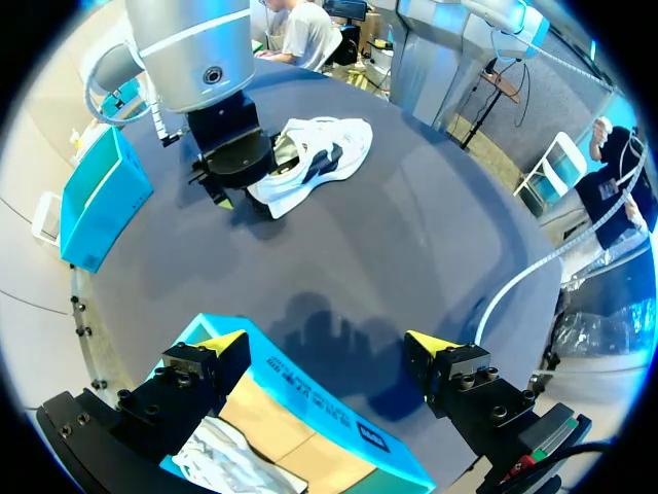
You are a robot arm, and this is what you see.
What's the 3D distance the surface at (326, 219) to the surface at (323, 375)?
26.3 centimeters

What's the 3D distance the surface at (494, 358) to the surface at (337, 235)?
40.9 centimeters

What's the 3D distance the surface at (332, 163) to the surface at (356, 285)?
21.7 centimeters

what depth is the surface at (337, 235) at
37.6 centimeters

